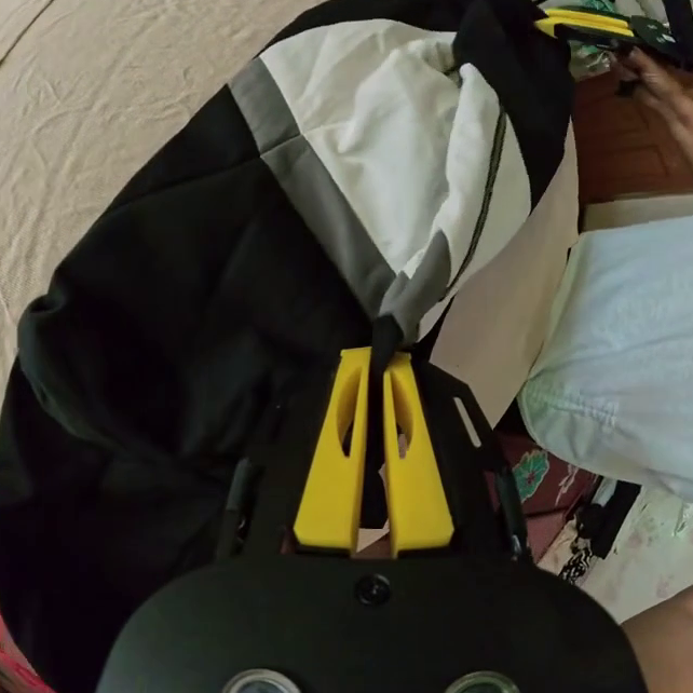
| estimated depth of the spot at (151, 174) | 19 centimetres |
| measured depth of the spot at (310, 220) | 22 centimetres |
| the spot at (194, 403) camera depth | 22 centimetres |
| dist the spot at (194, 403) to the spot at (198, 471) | 6 centimetres |
